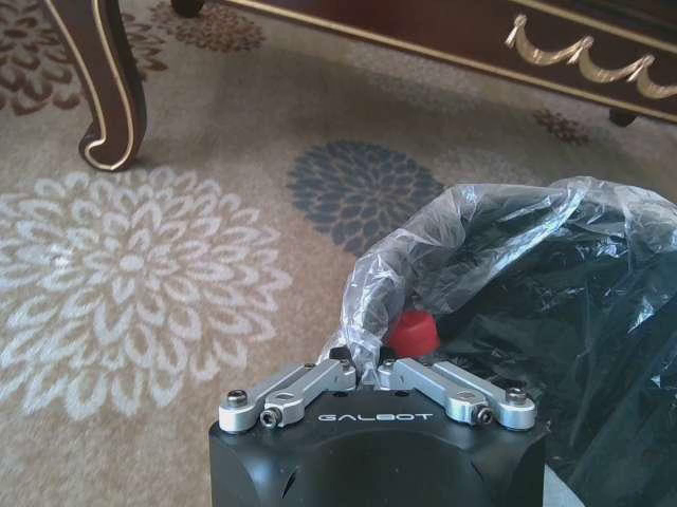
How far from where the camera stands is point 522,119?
1.300 m

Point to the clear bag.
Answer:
(476, 222)

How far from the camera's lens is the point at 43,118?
73.2 cm

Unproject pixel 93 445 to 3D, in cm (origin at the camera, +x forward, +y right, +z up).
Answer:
(43.9, -26.1, -19.8)

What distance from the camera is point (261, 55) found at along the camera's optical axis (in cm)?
111.0

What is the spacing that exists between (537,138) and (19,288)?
1297 millimetres

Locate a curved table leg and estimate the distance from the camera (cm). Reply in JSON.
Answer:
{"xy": [107, 95], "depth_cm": 60.0}

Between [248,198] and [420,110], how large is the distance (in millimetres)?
642

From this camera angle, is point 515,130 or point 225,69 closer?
point 225,69

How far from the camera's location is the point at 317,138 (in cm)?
92.5

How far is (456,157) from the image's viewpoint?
3.398ft

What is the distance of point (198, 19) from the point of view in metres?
1.146

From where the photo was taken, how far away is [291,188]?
2.597 ft

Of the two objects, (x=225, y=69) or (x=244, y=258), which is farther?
(x=225, y=69)

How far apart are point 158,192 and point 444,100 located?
90.0 centimetres

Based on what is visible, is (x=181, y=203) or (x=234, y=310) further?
(x=181, y=203)

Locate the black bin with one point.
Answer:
(577,350)

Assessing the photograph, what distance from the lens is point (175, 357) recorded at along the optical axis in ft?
1.723

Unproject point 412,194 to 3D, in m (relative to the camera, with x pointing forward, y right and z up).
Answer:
(0.882, 0.154, 0.136)

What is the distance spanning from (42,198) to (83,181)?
0.211ft
